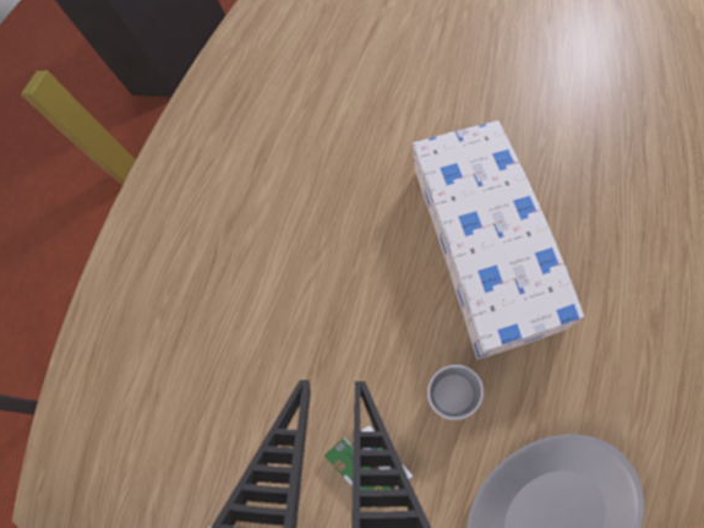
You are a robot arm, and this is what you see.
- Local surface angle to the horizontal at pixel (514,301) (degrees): 0 degrees
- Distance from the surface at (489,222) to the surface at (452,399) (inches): 7in
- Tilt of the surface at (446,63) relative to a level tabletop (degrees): 0 degrees
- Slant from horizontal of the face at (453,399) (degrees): 0 degrees
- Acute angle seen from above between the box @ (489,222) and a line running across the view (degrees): 77 degrees
